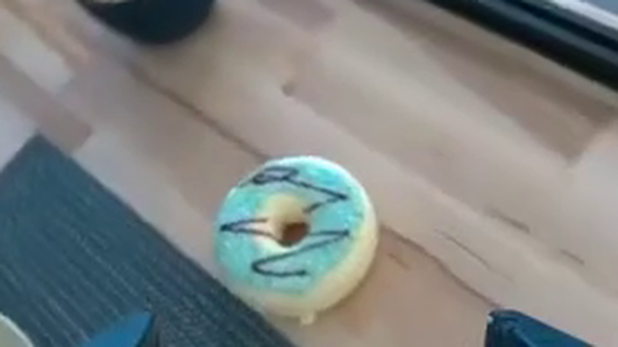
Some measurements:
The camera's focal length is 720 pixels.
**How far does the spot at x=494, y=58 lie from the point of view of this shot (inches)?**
Around 16in.

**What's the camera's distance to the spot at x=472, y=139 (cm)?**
39cm from the camera.

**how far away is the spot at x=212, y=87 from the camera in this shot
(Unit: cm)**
It's about 45cm away.

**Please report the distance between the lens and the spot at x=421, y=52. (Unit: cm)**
Maybe 43cm.

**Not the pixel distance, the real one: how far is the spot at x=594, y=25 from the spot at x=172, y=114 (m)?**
Roughly 0.24m.

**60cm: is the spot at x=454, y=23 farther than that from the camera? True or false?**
False.

